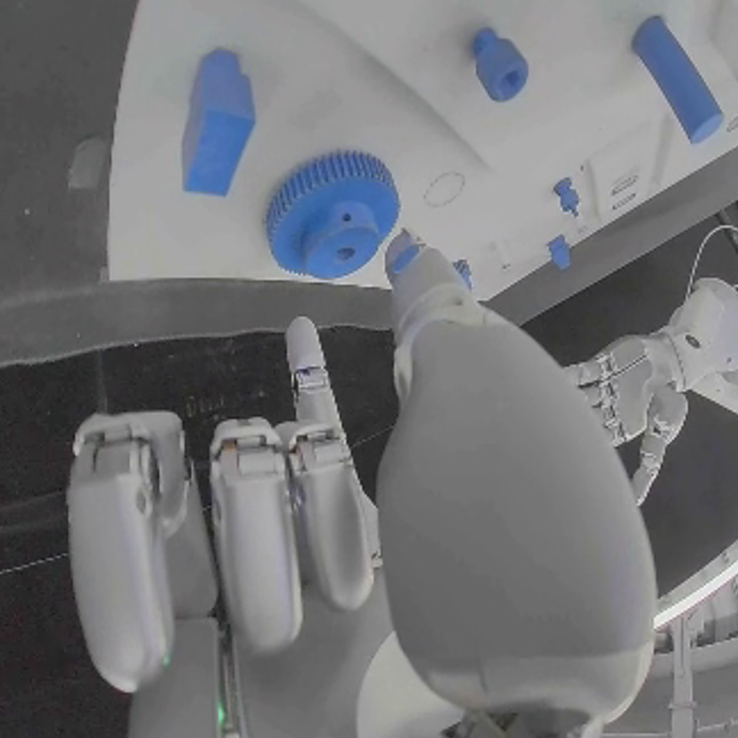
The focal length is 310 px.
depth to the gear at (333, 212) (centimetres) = 11.7
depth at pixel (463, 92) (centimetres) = 8.2
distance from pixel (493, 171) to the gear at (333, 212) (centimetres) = 9.6
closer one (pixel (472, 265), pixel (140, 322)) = pixel (140, 322)
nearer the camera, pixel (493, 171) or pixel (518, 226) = pixel (493, 171)
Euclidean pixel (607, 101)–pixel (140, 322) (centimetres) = 25.8
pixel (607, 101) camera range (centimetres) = 9.3
